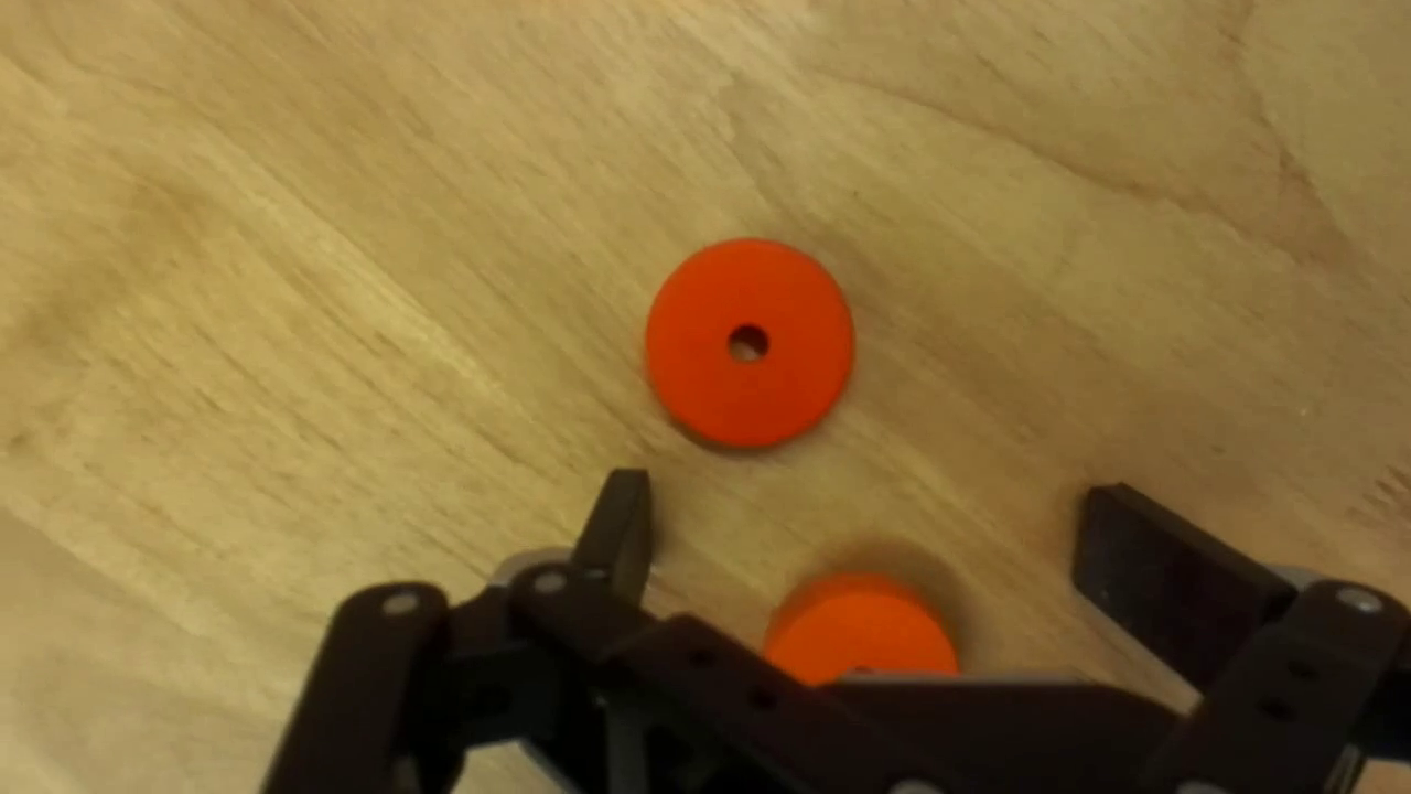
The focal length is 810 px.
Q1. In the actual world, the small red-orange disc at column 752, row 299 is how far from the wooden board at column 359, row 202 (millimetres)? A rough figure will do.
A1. 75mm.

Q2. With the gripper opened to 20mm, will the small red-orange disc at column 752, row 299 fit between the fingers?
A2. No.

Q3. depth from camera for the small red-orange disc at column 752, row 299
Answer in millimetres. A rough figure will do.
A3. 139mm.

